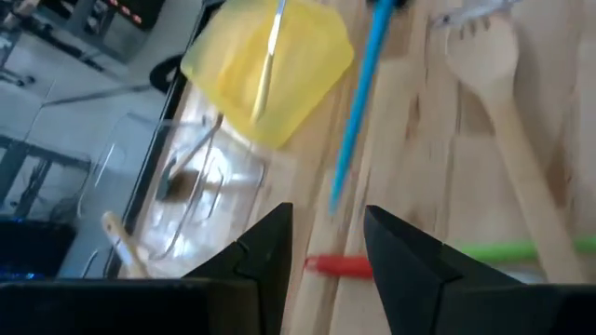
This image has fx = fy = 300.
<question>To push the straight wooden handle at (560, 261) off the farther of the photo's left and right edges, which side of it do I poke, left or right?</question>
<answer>right</answer>
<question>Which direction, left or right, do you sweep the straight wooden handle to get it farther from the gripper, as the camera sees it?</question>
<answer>right</answer>
